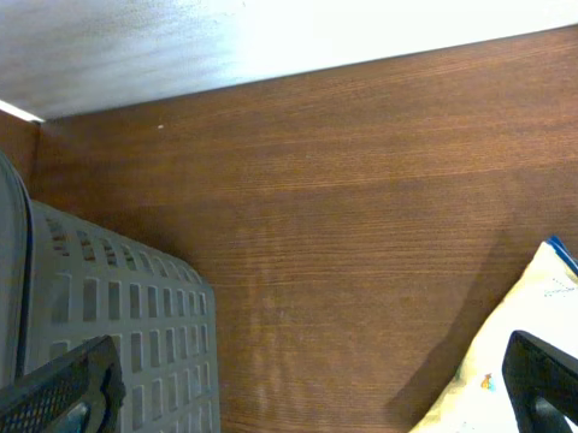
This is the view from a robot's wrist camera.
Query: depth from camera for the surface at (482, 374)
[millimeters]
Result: Approximately 328 mm.
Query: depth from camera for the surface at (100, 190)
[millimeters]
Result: Approximately 547 mm.
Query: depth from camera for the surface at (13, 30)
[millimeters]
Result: Approximately 429 mm.
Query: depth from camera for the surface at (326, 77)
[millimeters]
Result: Approximately 473 mm.
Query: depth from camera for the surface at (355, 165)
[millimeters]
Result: Approximately 438 mm.
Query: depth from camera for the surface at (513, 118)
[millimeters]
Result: Approximately 394 mm.
